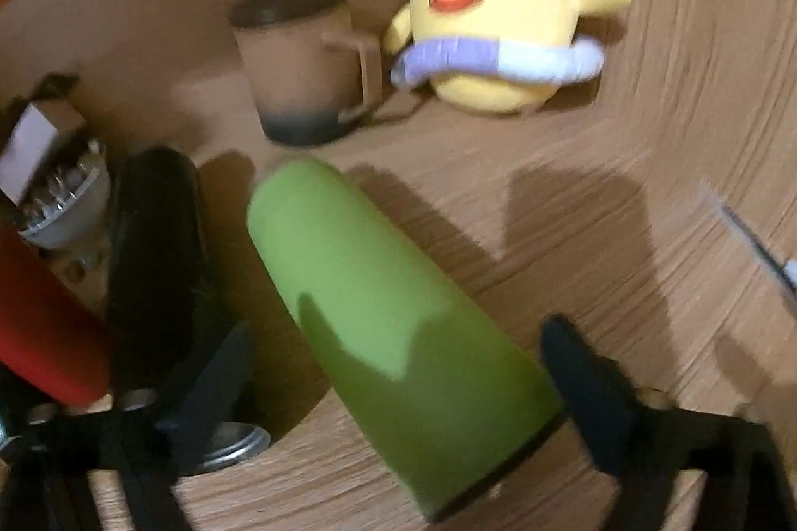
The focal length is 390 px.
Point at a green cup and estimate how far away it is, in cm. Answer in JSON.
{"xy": [390, 310], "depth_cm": 12.3}
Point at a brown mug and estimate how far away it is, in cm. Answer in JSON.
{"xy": [301, 64], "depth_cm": 24.5}
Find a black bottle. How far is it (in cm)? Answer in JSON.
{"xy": [159, 248], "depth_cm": 16.1}
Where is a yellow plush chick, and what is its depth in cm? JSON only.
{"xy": [491, 7], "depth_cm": 23.0}
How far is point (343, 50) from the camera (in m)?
0.25
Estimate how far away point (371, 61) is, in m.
0.24
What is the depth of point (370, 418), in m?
0.11
